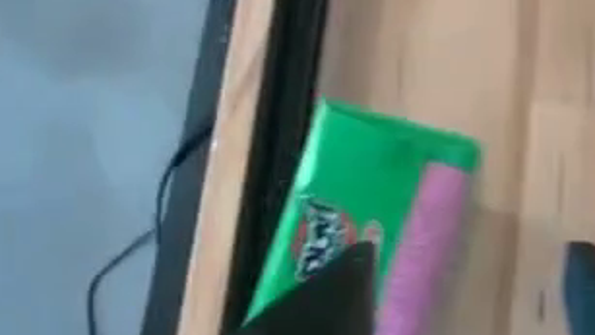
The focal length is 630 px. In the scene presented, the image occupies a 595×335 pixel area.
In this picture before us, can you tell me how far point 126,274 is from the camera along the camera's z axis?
125.1cm

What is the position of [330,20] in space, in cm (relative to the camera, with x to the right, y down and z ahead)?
(1.6, -6.8, 29.2)

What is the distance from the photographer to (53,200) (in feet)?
4.36

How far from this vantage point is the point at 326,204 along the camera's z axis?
15.9cm

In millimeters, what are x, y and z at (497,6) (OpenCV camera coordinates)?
(89, -73, 271)

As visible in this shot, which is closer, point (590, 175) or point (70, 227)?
point (590, 175)

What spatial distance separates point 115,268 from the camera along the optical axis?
1.26 m

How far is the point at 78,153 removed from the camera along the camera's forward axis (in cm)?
133.9

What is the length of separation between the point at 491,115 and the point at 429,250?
0.13m

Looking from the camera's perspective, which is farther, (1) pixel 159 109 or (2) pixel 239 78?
(1) pixel 159 109

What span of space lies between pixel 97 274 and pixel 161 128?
0.30m

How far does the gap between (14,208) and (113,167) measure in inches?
8.35

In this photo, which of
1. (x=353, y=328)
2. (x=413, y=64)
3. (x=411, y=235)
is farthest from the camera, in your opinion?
(x=413, y=64)

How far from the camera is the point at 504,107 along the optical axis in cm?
26.1

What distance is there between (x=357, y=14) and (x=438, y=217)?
6.29 inches

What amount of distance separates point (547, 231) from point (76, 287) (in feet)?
3.81

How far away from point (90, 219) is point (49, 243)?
9.0 centimetres

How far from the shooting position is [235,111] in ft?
0.94

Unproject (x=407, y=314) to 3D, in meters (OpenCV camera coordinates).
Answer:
(0.028, 0.037, 0.155)

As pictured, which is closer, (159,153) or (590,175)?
(590,175)

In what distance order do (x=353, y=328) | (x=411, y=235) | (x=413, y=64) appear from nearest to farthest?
(x=353, y=328) < (x=411, y=235) < (x=413, y=64)

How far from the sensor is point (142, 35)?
4.458ft

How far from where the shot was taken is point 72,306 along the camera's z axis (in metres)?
1.27
